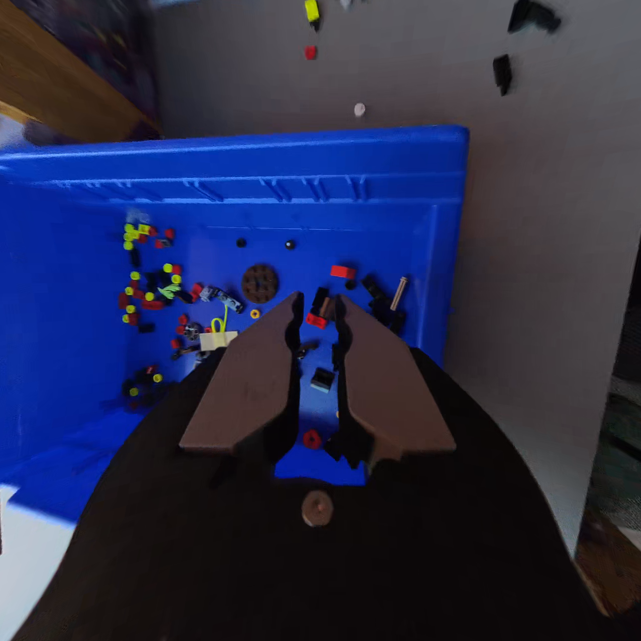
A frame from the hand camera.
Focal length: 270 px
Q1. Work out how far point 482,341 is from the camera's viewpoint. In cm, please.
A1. 19.7

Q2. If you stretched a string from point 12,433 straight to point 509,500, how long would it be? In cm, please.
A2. 29.7

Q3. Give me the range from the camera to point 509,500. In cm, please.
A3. 5.4

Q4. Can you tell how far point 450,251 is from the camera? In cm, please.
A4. 15.1

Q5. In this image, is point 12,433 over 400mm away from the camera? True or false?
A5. False

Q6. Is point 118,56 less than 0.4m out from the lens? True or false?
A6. True

